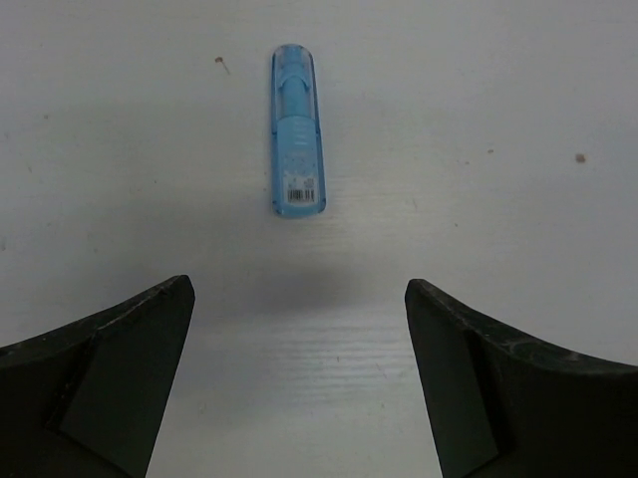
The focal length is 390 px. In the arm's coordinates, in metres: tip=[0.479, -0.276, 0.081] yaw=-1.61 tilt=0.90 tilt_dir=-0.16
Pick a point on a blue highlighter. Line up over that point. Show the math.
Blue highlighter: pixel (297, 154)
Spot straight below the gripper: (284, 275)
Error right in the image ≈ 0.005 m
Error up in the image ≈ 0.060 m
Image right, in the arm's axes = (cos(yaw), sin(yaw)) = (cos(-1.61), sin(-1.61)) = (-0.039, -0.999)
Image up, in the arm's axes = (-sin(yaw), cos(yaw)) = (0.999, -0.039)
Move = error right × image right + error up × image up = 0.005 × (-0.039, -0.999) + 0.060 × (0.999, -0.039) = (0.060, -0.007) m
Target = tip + move = (0.479, -0.276) + (0.060, -0.007) = (0.539, -0.283) m
Distance to move = √(0.060² + (-0.007)²) = 0.060 m
Already lined up (within 0.02 m)? 0.060 ≥ 0.02, so no
